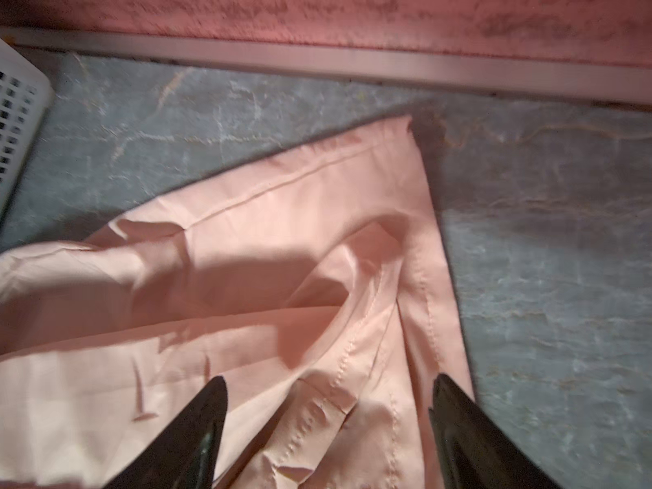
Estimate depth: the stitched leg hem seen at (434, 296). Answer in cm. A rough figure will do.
Around 17 centimetres.
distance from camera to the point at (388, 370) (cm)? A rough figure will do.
Around 16 centimetres.
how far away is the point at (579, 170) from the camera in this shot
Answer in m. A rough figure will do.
Around 0.16 metres.
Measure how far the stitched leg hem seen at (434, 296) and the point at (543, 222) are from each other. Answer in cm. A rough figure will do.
Around 7 centimetres.
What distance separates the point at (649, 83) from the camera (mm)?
Around 153 millimetres.
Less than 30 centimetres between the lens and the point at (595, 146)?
Yes.
